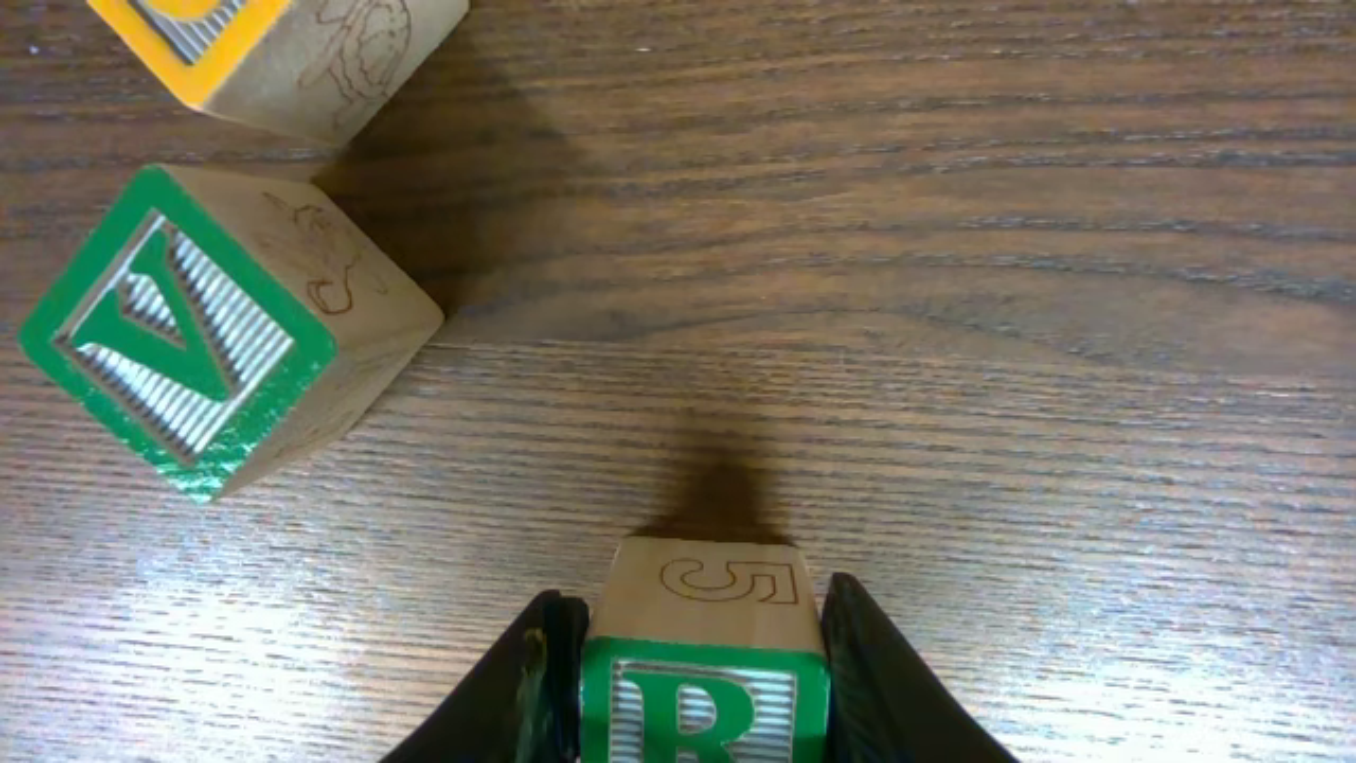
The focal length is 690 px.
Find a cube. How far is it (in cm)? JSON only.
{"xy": [227, 325], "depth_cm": 8.0}
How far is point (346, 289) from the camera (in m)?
0.090
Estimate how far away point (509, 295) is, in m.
0.108
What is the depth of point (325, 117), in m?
0.095
